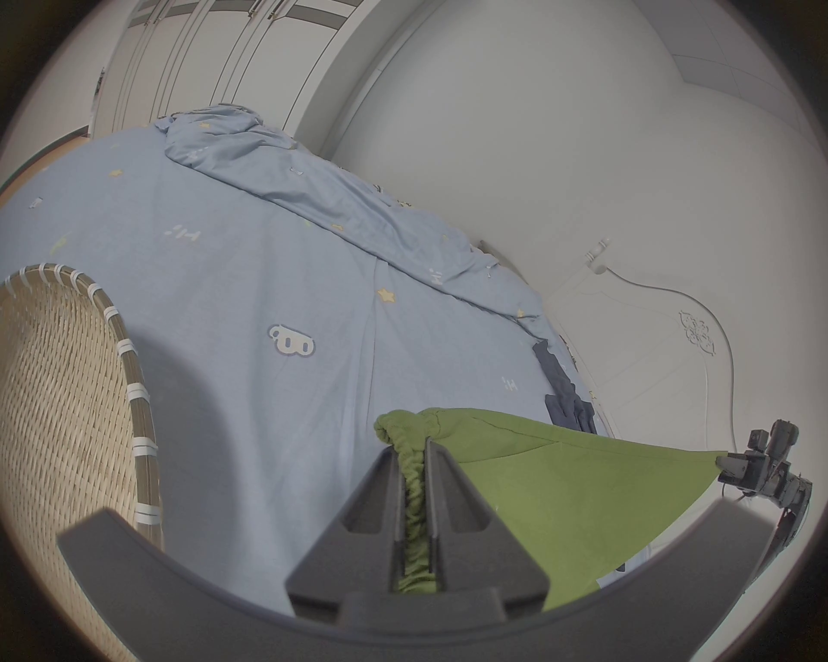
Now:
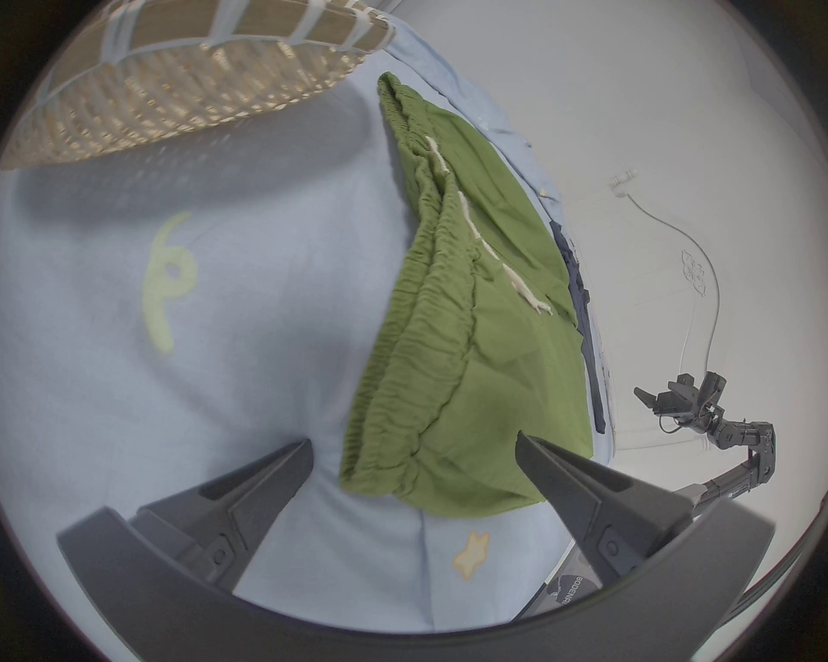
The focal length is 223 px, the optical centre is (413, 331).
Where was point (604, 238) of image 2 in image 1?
[595, 324]
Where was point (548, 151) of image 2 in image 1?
[518, 241]
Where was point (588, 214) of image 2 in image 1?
[573, 302]
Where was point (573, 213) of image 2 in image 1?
[557, 303]
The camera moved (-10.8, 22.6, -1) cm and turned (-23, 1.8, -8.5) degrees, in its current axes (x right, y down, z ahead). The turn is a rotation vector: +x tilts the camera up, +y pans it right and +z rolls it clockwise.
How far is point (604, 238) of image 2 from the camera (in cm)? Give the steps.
Match in image 1: (595, 324)
Lens distortion: too large to triangulate
Depth by eye: about 90.1 cm
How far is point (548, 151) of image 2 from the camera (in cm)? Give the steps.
Match in image 1: (518, 241)
Lens distortion: too large to triangulate
Depth by eye: about 122.0 cm
